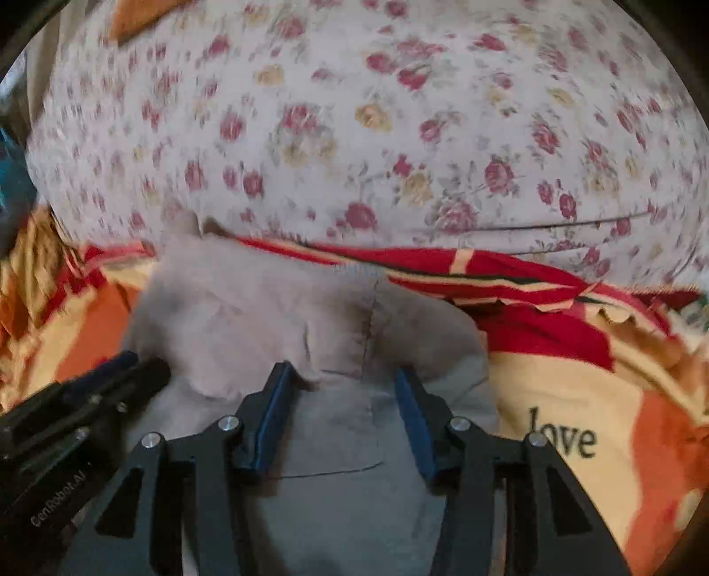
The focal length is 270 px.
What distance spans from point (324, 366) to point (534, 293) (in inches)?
6.12

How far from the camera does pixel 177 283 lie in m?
0.16

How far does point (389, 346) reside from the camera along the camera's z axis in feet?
0.39

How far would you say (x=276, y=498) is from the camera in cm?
6.6

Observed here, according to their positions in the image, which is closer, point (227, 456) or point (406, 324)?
point (227, 456)

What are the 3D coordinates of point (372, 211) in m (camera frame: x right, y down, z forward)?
(0.022, -0.069, 0.197)

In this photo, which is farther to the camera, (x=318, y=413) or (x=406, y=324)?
(x=406, y=324)

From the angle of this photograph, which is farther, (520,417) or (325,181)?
(325,181)

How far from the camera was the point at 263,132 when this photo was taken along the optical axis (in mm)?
183

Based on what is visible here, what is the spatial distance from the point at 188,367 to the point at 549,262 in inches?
10.79

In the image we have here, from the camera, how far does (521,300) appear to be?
0.16 m

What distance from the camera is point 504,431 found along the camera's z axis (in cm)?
10.7

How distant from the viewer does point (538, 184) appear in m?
0.15

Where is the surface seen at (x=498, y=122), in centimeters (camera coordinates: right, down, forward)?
(11.7, -13.6, 14.6)

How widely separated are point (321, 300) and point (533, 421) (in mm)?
128

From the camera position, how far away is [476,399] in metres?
0.10

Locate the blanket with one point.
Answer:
(575, 399)

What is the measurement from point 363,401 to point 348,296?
1.91 inches
